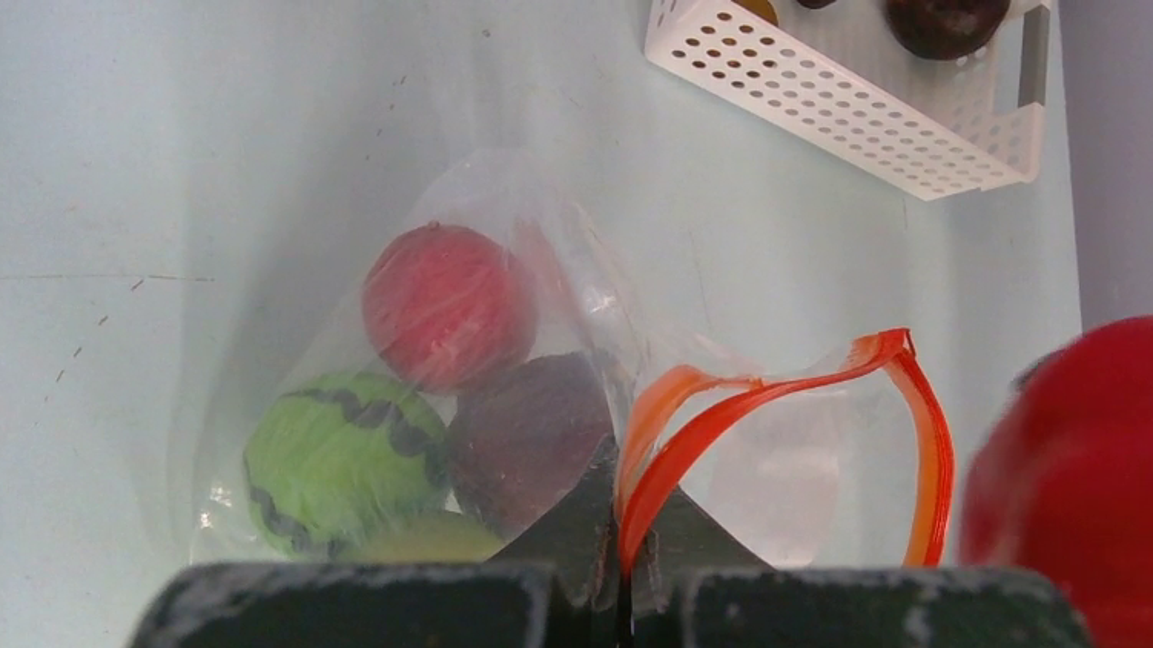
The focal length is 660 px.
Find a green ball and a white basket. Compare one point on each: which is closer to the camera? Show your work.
Green ball: pixel (346, 461), depth ~ 25.2 cm
White basket: pixel (901, 115), depth ~ 40.8 cm
Depths: 25.2 < 40.8
Closer to the camera: green ball
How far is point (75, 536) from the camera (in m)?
0.27
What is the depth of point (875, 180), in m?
0.50
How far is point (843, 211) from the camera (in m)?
0.48
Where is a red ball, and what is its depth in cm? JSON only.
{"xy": [449, 310], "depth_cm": 28.3}
